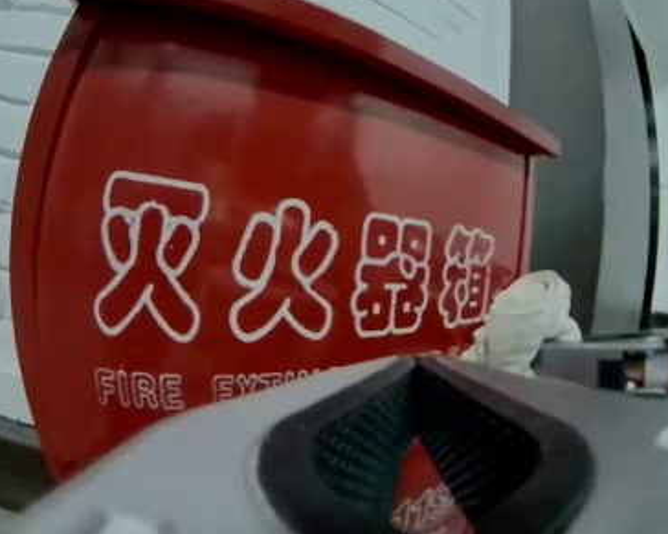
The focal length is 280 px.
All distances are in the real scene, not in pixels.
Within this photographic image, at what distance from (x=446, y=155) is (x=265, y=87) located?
0.114 m

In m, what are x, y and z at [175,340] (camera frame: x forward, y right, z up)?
(0.119, -0.070, -0.033)

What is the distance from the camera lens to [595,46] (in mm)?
230

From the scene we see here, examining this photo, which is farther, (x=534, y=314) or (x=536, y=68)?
(x=536, y=68)

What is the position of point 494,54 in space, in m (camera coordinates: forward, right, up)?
(0.407, 0.320, 0.449)

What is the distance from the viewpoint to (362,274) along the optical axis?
146mm

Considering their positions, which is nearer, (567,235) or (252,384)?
(252,384)

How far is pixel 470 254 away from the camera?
173 millimetres

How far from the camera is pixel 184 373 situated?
12.2 cm

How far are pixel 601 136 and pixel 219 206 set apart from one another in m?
0.483

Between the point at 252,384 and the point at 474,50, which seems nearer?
the point at 252,384

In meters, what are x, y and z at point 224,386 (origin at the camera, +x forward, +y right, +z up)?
(0.129, -0.052, -0.056)

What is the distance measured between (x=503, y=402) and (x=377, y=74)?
16.0 cm

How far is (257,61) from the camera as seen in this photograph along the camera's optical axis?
113 millimetres

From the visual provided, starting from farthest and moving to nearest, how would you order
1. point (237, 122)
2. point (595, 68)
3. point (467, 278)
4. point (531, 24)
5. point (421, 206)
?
point (531, 24), point (595, 68), point (467, 278), point (421, 206), point (237, 122)

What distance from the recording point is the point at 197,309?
0.121 m

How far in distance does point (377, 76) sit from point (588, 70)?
45.1 cm

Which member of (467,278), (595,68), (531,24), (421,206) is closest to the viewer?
(421,206)

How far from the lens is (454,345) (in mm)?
178

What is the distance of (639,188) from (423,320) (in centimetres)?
62.0

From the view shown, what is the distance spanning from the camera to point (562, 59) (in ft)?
0.959

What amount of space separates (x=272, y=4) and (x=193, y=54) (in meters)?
0.043

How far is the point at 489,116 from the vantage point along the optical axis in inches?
5.89
